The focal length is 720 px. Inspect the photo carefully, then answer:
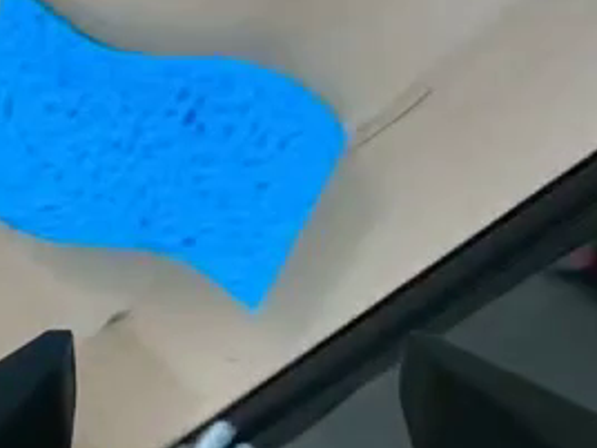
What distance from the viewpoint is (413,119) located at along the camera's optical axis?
0.233 metres

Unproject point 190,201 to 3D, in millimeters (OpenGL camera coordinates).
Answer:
(-34, 7, -220)

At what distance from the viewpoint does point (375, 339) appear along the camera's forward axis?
0.848 feet

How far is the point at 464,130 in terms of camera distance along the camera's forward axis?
0.235 m

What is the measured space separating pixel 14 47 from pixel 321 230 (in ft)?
0.369

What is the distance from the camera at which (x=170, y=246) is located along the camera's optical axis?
0.224 m

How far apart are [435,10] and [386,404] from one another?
0.448ft

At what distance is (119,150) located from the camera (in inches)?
8.40

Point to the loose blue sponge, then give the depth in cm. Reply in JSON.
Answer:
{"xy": [143, 148], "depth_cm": 21.4}

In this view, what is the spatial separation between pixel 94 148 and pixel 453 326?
137 mm

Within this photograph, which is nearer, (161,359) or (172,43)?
(172,43)

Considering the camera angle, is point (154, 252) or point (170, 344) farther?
point (170, 344)

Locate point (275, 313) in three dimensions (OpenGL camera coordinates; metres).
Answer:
(-0.009, -0.031, -0.252)

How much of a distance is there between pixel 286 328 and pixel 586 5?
13.5 cm

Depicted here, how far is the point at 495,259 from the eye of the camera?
9.87 inches

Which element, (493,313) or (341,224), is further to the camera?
(493,313)

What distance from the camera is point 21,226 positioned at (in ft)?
0.716

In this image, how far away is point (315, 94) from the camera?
22.6 centimetres
